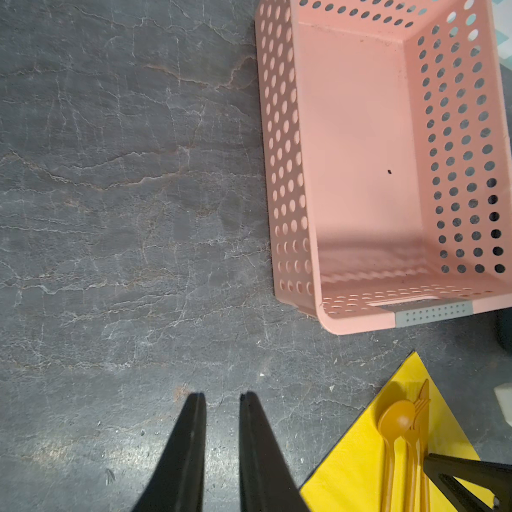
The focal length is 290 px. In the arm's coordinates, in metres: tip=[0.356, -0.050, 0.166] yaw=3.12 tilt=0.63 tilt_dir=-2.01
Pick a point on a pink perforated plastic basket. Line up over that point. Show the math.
Pink perforated plastic basket: pixel (287, 177)
Where the gripper would land: (166, 331)
Offset right in the picture ≈ 0.088 m
Offset up in the picture ≈ 0.117 m
Picture right, in the arm's axes = (cos(yaw), sin(yaw)) = (cos(3.12), sin(3.12)) = (-1.000, 0.022)
Picture up, in the arm's axes = (-sin(yaw), cos(yaw)) = (-0.022, -1.000)
Move = offset right * picture right + offset up * picture up = 0.088 * (-1.000, 0.022) + 0.117 * (-0.022, -1.000) = (-0.091, -0.115) m
New position = tip + move = (0.356, -0.050) + (-0.091, -0.115) = (0.265, -0.165) m
Length of the move = sqrt((-0.091)^2 + (-0.115)^2) = 0.147 m
Already lined up (within 0.02 m)? 0.147 >= 0.02, so no
